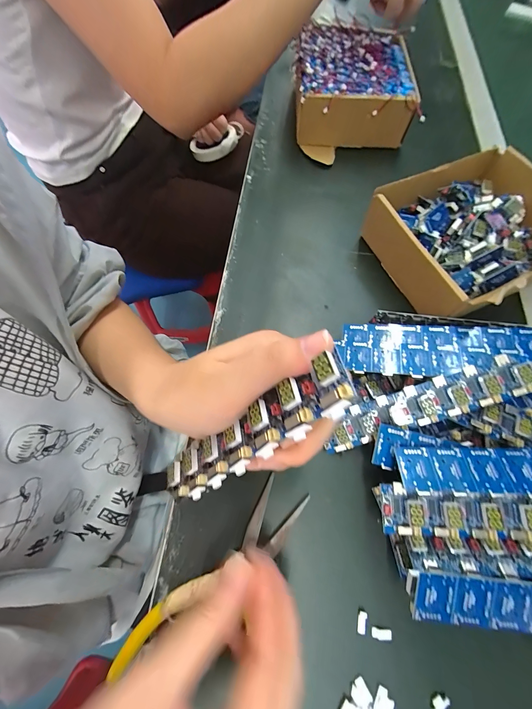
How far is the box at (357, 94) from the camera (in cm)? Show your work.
Edges: (331, 24), (331, 166)
Physical span ~ 18.4 cm
Span in the image = 166 - 24 = 142 px
Focal length ~ 290 px
Depth = focal length * physical span / span in the image = 290 * 18.4 / 142 = 37.6 cm
